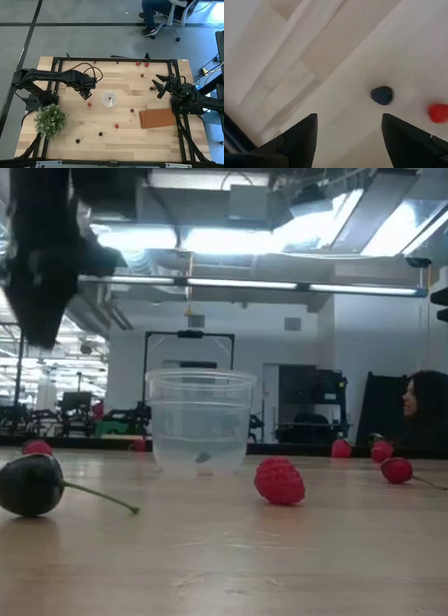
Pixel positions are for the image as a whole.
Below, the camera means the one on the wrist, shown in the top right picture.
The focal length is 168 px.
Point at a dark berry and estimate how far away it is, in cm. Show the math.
Pixel: (382, 95)
Opposite edges: (370, 95), (393, 95)
Size in pixels = 393 - 370 = 23 px
Real size ≈ 2.8 cm
Distance from the camera = focal length × real size / size in pixels = 168 × 2.8 / 23 = 20.5 cm
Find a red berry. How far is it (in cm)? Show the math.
Pixel: (441, 112)
Opposite edges: (442, 103), (442, 123)
Size in pixels = 123 - 103 = 20 px
Real size ≈ 2.4 cm
Distance from the camera = focal length × real size / size in pixels = 168 × 2.4 / 20 = 20.2 cm
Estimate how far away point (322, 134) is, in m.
0.246
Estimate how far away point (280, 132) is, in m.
0.262
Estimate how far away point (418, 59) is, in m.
0.199
